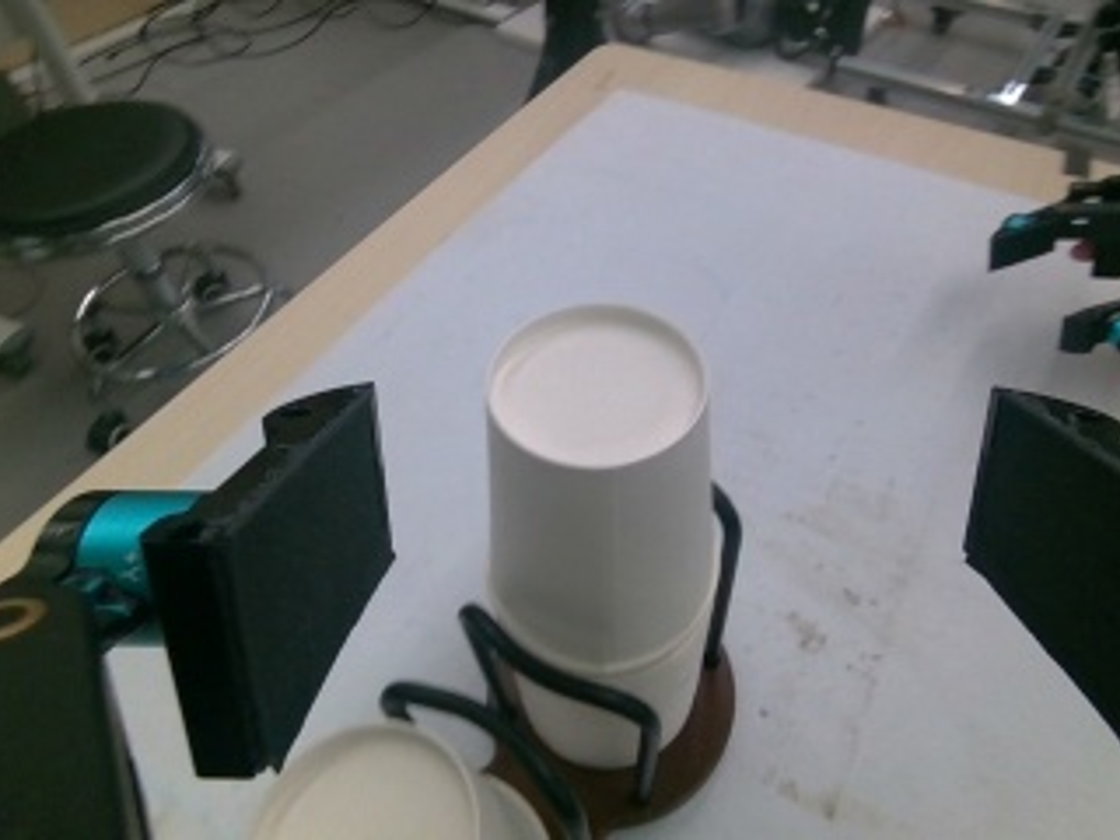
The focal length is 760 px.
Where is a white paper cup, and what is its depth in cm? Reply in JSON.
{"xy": [600, 439], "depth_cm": 17.6}
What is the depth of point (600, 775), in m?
0.305
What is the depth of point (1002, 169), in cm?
60.7
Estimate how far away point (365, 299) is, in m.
0.525
